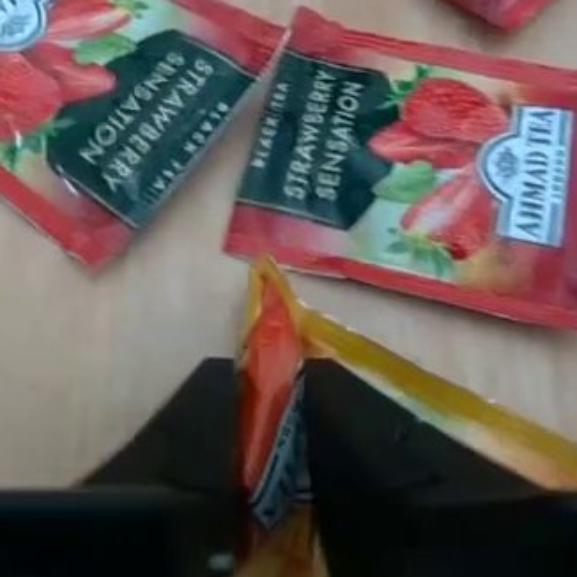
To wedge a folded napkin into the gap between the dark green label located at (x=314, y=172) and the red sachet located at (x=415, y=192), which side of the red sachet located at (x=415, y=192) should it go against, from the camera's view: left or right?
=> left
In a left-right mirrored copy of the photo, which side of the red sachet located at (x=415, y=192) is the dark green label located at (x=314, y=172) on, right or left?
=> right
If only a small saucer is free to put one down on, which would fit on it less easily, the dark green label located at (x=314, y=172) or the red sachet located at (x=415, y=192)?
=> the red sachet
